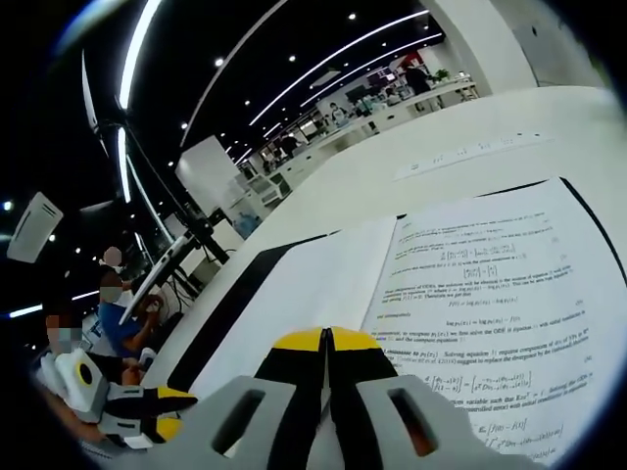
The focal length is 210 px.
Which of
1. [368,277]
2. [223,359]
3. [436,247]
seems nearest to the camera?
[436,247]

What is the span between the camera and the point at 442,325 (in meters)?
0.092

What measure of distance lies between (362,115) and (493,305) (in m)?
6.057

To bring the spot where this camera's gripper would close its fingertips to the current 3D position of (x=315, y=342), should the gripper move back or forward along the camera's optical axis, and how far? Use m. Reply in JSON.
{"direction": "back", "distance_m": 0.034}

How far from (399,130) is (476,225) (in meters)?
0.657

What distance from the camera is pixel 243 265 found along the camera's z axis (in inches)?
16.12

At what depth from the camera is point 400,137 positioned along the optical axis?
53.5 cm

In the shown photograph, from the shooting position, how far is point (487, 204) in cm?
13.3

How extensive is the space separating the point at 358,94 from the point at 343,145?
10.120 feet

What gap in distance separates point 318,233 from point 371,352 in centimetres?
24.1

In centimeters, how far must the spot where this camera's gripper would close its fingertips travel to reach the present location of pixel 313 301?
5.8

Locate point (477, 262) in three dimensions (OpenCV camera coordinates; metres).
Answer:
(0.100, 0.015, 0.105)

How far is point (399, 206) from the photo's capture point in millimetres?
238

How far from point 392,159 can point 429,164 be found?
13.8cm

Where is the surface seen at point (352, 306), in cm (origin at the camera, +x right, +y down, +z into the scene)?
(2.2, 4.9, 14.6)

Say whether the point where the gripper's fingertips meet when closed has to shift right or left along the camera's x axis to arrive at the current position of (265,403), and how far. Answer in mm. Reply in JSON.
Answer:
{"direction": "left", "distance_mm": 21}

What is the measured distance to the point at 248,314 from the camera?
236 mm

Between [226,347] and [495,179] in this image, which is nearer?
[495,179]

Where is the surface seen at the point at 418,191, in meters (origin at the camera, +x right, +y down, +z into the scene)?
(0.123, -0.062, 0.237)

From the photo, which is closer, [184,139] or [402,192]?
[402,192]

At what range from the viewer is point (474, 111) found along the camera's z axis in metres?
0.379

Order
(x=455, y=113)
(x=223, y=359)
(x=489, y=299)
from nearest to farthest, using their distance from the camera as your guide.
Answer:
1. (x=489, y=299)
2. (x=223, y=359)
3. (x=455, y=113)

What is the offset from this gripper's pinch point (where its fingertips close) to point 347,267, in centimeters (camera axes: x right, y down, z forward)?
(2.0, -3.6, 6.5)

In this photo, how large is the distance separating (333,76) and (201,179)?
488.6cm

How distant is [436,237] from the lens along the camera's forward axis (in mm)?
146

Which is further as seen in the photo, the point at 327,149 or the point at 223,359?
the point at 327,149

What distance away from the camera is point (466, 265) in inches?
4.29
